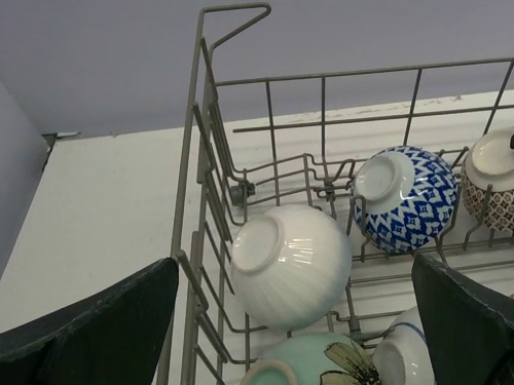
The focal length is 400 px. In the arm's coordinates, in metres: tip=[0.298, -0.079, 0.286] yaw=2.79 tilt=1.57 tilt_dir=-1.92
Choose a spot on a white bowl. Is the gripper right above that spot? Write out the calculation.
White bowl: at (292, 266)
Spot straight below the gripper: (310, 374)
Gap right in the image ~ -0.012 m
Gap up in the image ~ 0.067 m
Image right, in the arm's axes = (cos(yaw), sin(yaw)) = (cos(2.79), sin(2.79)) = (-0.939, 0.344)
Image up, in the arm's axes = (-sin(yaw), cos(yaw)) = (-0.344, -0.939)
Move = gap right * image right + gap up * image up = -0.012 * (-0.939, 0.344) + 0.067 * (-0.344, -0.939) = (-0.012, -0.067) m
New position = tip + move = (0.298, -0.079) + (-0.012, -0.067) = (0.286, -0.146) m
Length of the move = sqrt((-0.012)**2 + (-0.067)**2) = 0.068 m
Lined up (within 0.02 m)? 0.068 >= 0.02, so no
